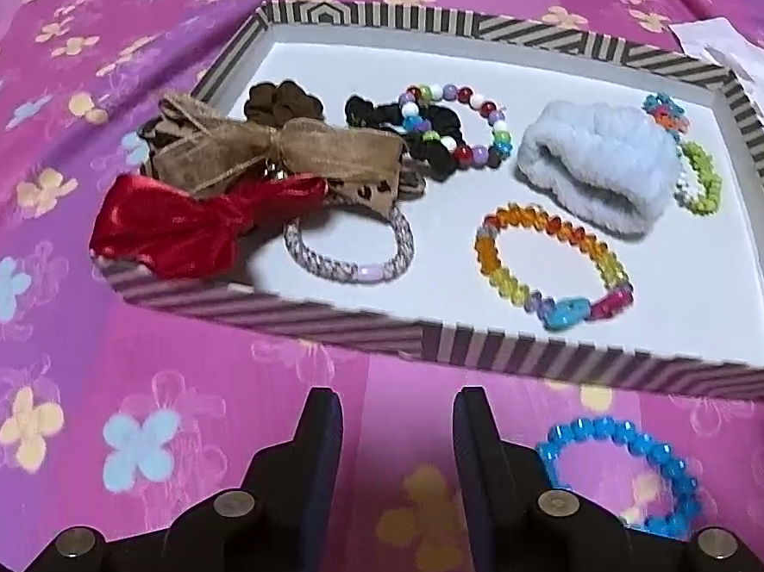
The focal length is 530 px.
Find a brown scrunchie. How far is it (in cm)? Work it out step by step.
Position in the image: (284, 103)
Opposite edges: (243, 107), (321, 101)
Size in the image = sqrt((321 - 243)^2 + (107 - 101)^2) = 78 px
True size ≈ 4.3 cm
Distance = focal length * true size / size in the image = 530 * 4.3 / 78 = 29.2 cm
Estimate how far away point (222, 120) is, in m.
0.23
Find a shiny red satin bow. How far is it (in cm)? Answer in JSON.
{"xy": [193, 224], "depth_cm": 20.7}
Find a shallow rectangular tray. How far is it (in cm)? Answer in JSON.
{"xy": [573, 362], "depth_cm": 18.9}
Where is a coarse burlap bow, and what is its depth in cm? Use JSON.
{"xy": [271, 151], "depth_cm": 23.6}
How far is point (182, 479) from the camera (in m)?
0.18
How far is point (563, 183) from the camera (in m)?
0.25
